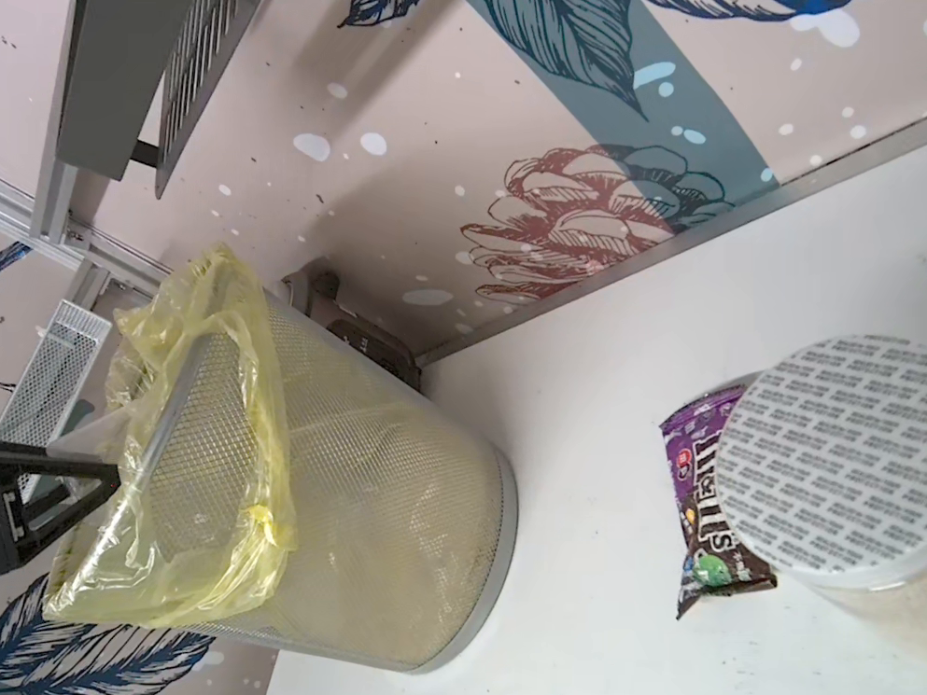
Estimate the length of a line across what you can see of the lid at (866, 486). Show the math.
True size ≈ 8.4 cm
Opposite edges: (799, 351), (912, 576)
Size in the image = sqrt((912 - 799)^2 + (576 - 351)^2) = 252 px
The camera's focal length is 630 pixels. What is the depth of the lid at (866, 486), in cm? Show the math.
Distance = focal length * true size / size in the image = 630 * 8.4 / 252 = 21.0 cm
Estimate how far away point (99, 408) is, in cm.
74.5
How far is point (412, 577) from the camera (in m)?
0.468
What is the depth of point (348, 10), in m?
0.443
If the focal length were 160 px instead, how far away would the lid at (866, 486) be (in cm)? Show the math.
Distance = focal length * true size / size in the image = 160 * 8.4 / 252 = 5.3 cm
